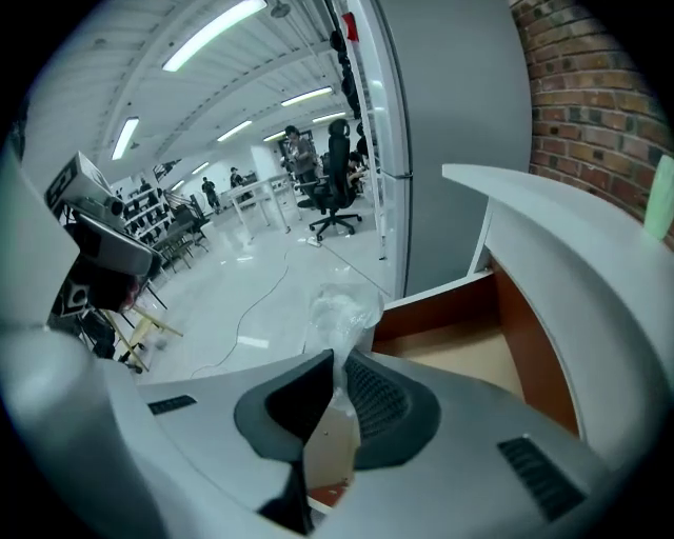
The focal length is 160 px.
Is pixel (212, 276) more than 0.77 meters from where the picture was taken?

Yes

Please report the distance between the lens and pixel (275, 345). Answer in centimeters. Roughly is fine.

It's roughly 92 centimeters from the lens.

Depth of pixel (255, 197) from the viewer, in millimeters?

The camera is 2197 millimeters from pixel (255, 197).

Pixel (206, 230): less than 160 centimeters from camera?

No

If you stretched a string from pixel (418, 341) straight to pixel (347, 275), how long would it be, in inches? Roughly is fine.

Estimated: 40 inches.

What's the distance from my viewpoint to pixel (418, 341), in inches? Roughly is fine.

Maybe 11 inches.

